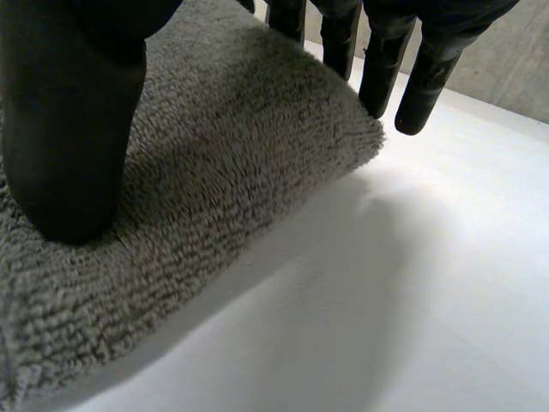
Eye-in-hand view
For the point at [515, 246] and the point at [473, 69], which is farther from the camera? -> The point at [473, 69]
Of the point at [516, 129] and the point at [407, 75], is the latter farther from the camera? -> Yep
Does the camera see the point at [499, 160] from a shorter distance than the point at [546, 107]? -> Yep
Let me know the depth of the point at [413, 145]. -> Roughly 30.7 cm
